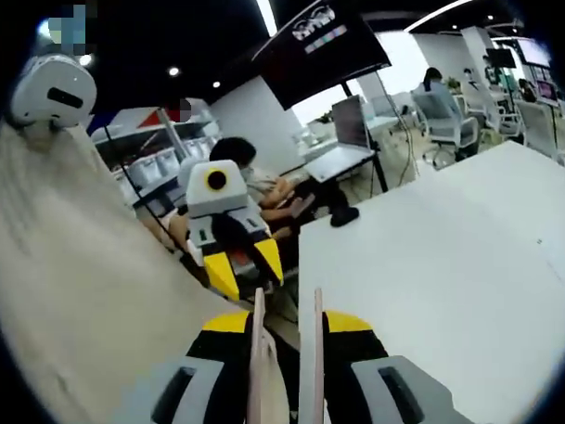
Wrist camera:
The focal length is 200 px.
### Checking: how far is the spot at pixel (150, 114) from the spot at pixel (437, 148), in mm? Leave out the unit.
4597

### distance camera the spot at pixel (189, 196)
(Unit: mm) Leave out the unit.
217

### What depth would a depth sensor at the camera report for the spot at pixel (246, 200), in mm? Leave out the unit.
247

### Give me the range from the camera to the spot at pixel (318, 379). (Unit: mm) Leave out the unit.
57

### Guess how far the spot at pixel (353, 154) is from the lens. (Unit: mm) Leave out the unit.
808

